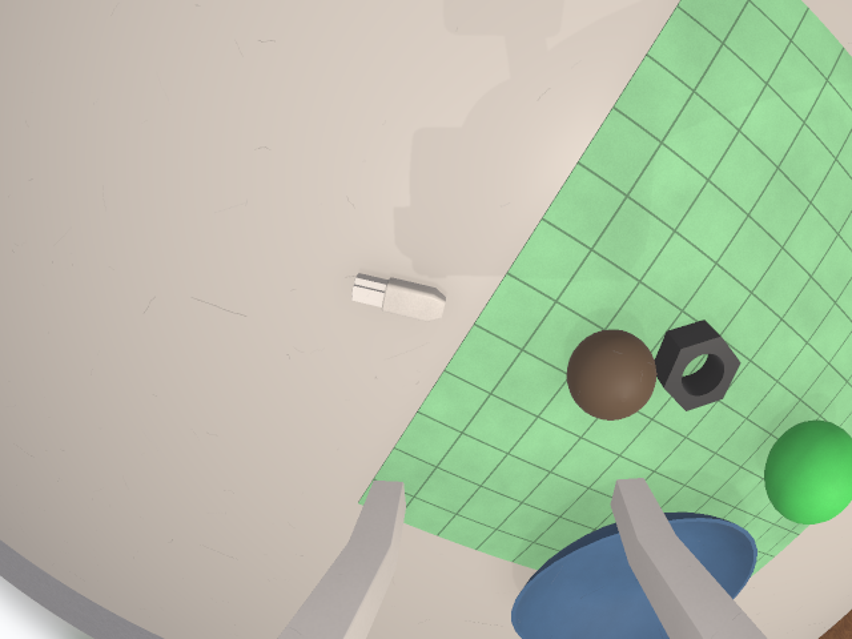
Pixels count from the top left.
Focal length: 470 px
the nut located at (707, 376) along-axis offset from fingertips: 11.1 cm.
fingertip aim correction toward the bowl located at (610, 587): Right: 9.8 cm / down: 22.5 cm.
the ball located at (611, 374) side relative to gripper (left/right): Right.
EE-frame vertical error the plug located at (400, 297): Up: 1.5 cm.
